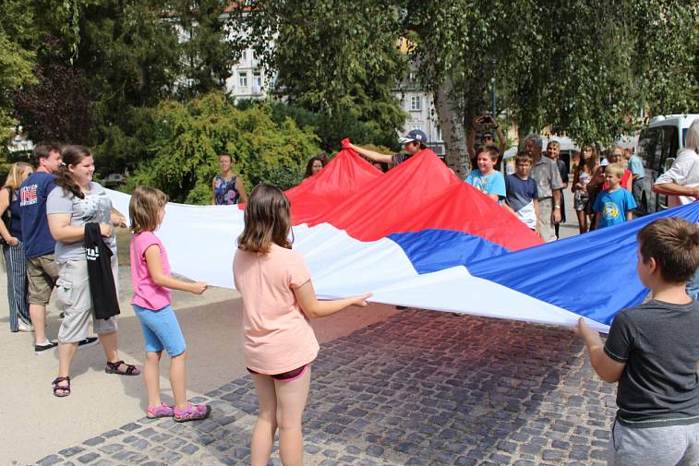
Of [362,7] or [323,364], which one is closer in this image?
[323,364]

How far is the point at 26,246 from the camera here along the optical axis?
18.0 ft

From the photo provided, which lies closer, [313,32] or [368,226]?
[368,226]

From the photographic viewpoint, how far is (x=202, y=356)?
555cm

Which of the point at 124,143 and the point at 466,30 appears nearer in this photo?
the point at 466,30

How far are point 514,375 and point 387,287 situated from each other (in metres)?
1.78

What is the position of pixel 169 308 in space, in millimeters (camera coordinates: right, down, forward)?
(-1191, 501, 4124)

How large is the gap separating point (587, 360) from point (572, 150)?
29880 millimetres

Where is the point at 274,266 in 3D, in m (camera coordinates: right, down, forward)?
(-0.34, 0.15, 2.87)

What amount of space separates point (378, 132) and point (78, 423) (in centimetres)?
1864

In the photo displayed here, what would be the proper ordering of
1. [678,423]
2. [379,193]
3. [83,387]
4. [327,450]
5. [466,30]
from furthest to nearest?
[466,30], [379,193], [83,387], [327,450], [678,423]

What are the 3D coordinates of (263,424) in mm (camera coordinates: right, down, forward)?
(-425, 950, 3090)

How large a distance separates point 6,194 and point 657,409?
6.10m

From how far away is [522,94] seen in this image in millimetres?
10236

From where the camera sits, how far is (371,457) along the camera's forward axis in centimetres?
364

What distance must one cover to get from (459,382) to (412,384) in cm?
36

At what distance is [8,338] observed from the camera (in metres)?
6.25

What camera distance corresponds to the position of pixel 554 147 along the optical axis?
929cm

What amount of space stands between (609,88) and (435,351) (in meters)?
5.66

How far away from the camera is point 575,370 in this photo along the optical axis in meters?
5.09

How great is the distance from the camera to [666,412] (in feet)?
7.44

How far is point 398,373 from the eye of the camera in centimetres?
501

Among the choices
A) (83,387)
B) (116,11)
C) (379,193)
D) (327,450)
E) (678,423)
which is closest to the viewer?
(678,423)
